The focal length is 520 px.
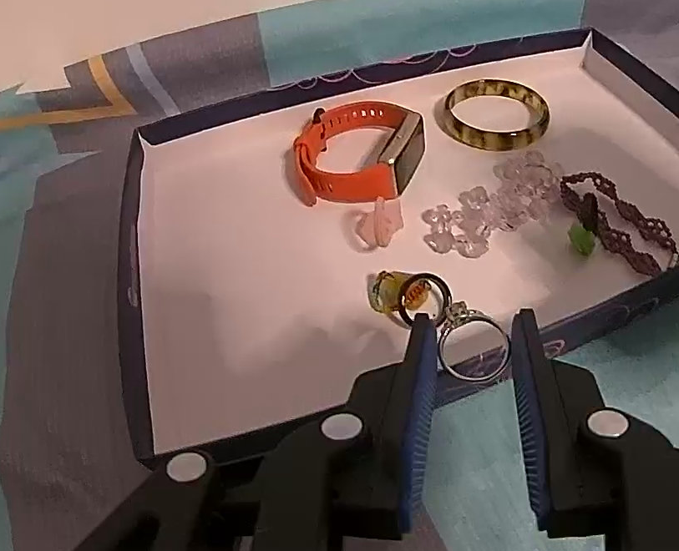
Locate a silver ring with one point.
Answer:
(471, 348)

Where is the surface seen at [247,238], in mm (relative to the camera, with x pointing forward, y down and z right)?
(240, -16, -44)

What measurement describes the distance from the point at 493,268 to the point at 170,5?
0.885ft

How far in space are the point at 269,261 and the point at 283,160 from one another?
0.069 meters

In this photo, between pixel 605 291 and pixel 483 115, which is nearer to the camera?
pixel 605 291

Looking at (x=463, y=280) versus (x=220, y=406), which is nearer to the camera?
(x=220, y=406)

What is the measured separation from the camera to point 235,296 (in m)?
0.221

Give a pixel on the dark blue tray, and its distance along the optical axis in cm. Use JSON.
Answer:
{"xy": [133, 244], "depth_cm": 22.0}

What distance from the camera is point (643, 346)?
0.177m

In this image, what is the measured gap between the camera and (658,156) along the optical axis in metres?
0.241

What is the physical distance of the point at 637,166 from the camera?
23.8cm

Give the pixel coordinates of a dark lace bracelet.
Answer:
[621,224]

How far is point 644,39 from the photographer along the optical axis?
35.2cm

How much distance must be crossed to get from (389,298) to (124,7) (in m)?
0.267

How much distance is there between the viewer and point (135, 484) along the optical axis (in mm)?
172

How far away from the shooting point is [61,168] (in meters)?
0.300

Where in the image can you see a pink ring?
(375, 229)

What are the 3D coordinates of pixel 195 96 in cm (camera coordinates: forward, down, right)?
(33.1, -11.7, -10.4)

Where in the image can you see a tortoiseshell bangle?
(498, 114)

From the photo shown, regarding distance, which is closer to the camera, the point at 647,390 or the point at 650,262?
the point at 647,390

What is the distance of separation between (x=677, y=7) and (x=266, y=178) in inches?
15.74

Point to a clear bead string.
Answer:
[485, 216]

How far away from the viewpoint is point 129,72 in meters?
0.308
